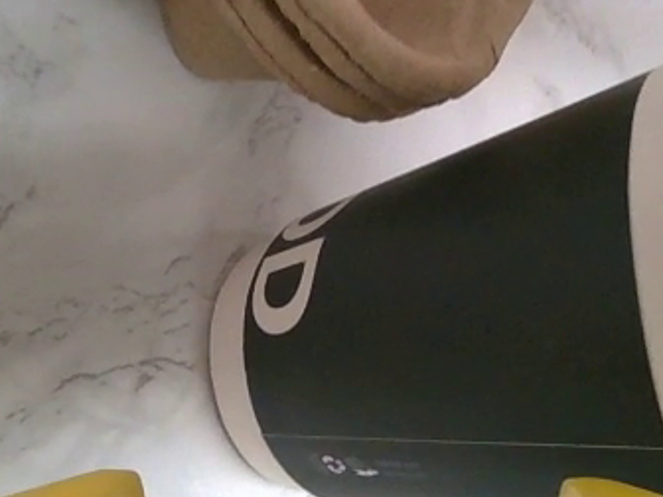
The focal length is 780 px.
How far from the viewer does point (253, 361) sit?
0.149 metres

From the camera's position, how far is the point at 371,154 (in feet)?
0.711

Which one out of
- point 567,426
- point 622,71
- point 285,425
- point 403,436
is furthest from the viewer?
point 622,71

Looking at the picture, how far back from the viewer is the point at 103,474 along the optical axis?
0.087 m

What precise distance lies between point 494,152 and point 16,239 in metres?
0.083

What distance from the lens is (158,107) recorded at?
0.163 m

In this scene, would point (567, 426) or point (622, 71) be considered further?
point (622, 71)

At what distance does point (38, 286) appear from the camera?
137 millimetres

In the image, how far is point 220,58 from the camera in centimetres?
16.4

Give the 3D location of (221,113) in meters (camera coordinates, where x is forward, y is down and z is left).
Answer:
(0.176, -0.030, 0.025)

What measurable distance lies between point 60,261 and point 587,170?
0.304ft

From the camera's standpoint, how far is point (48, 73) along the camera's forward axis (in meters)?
0.145

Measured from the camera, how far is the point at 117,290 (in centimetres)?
14.9

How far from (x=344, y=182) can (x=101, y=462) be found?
0.097 m

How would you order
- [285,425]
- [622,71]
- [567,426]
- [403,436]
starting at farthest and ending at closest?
1. [622,71]
2. [285,425]
3. [403,436]
4. [567,426]

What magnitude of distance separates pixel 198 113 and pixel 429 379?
8.6 cm

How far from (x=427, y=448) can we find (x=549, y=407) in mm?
25

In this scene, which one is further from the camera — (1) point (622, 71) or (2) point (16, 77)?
(1) point (622, 71)

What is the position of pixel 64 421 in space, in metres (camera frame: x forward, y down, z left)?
(0.137, 0.031, 0.047)

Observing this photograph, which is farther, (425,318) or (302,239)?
(302,239)

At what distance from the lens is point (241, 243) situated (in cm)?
17.5

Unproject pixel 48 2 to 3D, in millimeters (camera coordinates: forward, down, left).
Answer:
(147, -46, 53)

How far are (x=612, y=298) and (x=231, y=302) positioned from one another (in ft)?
0.279
